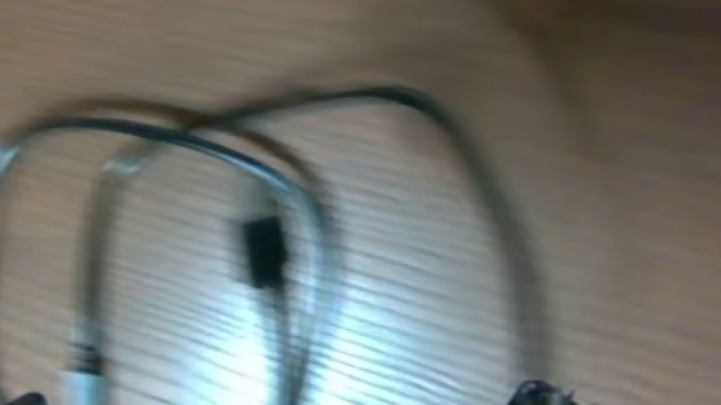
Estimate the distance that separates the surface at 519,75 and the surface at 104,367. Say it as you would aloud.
seventeen centimetres
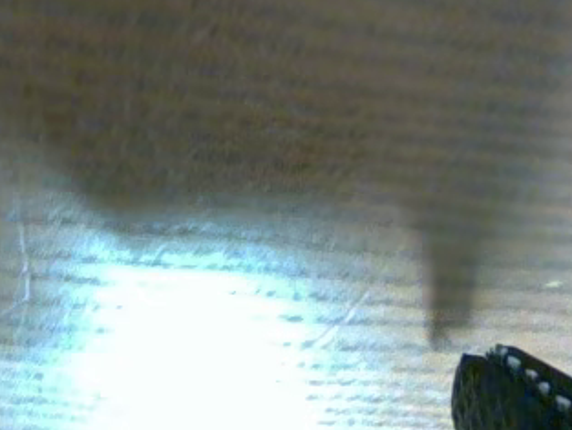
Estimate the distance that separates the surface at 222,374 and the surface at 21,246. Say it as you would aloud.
four centimetres
